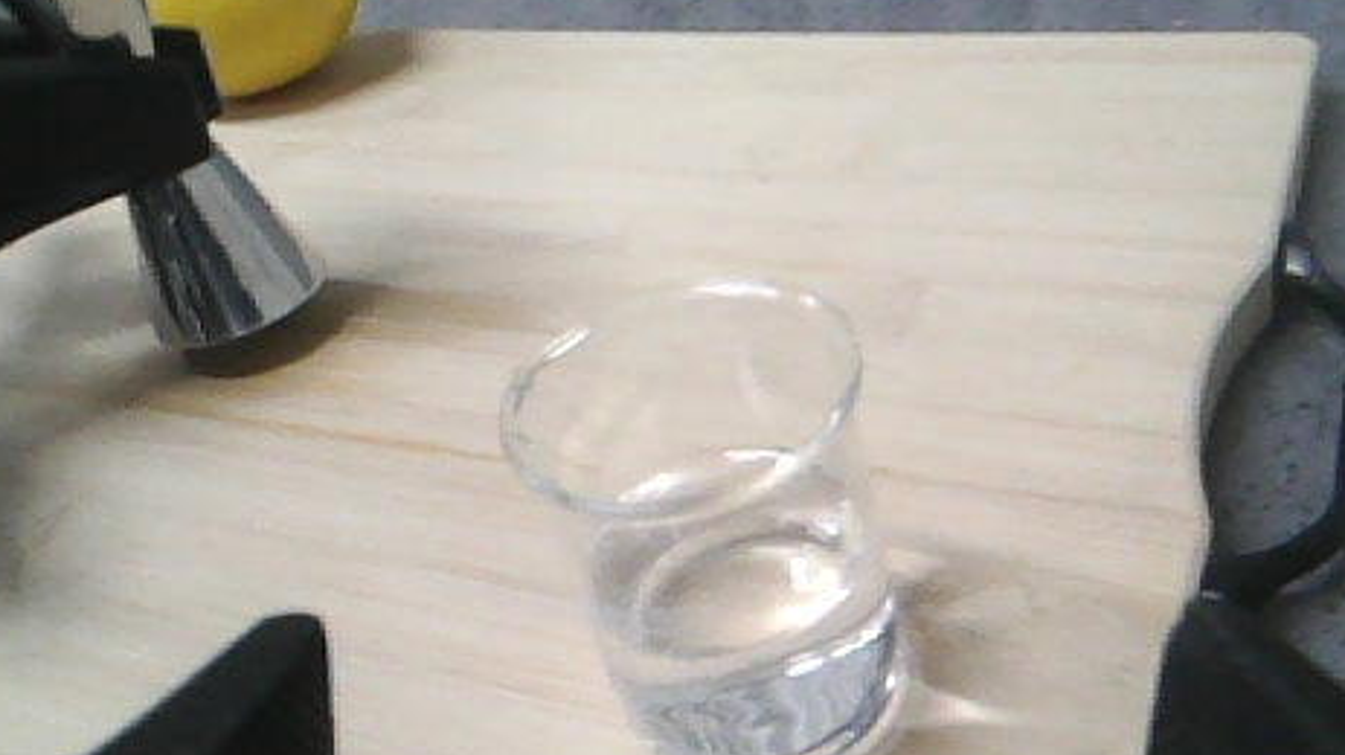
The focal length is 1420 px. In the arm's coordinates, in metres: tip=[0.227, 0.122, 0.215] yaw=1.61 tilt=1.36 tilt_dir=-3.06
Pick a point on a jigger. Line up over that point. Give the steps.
Jigger: at (216, 251)
Going straight down, the gripper lands: below the picture
Offset right in the picture ≈ -0.128 m
Offset up in the picture ≈ 0.192 m
Picture right, in the arm's axes = (cos(yaw), sin(yaw)) = (cos(1.61), sin(1.61)) = (-0.039, 0.999)
Picture up, in the arm's axes = (-sin(yaw), cos(yaw)) = (-0.999, -0.039)
Move = offset right · picture right + offset up · picture up = -0.128 · (-0.039, 0.999) + 0.192 · (-0.999, -0.039) = (-0.187, -0.135) m
Goal = tip + move = (0.227, 0.122) + (-0.187, -0.135) = (0.040, -0.013) m
Distance to move = √((-0.187)² + (-0.135)²) = 0.231 m
Lined up before the move (within 0.02 m)? 0.231 ≥ 0.02, so no
